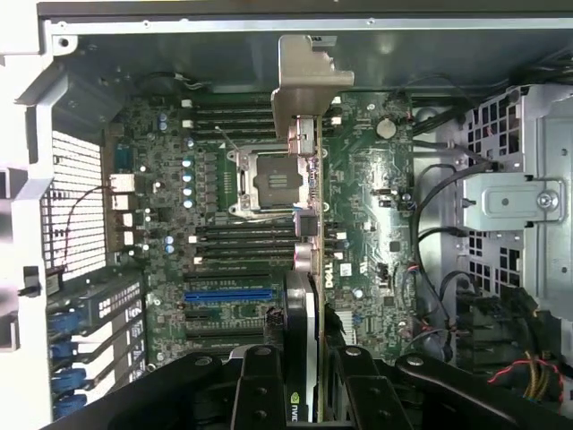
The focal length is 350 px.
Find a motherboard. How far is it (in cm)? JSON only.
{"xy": [209, 192], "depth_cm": 36.0}
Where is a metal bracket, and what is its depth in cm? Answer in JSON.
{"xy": [502, 202], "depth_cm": 29.2}
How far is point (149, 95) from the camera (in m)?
0.341
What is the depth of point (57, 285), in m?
0.231
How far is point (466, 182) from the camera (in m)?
0.290
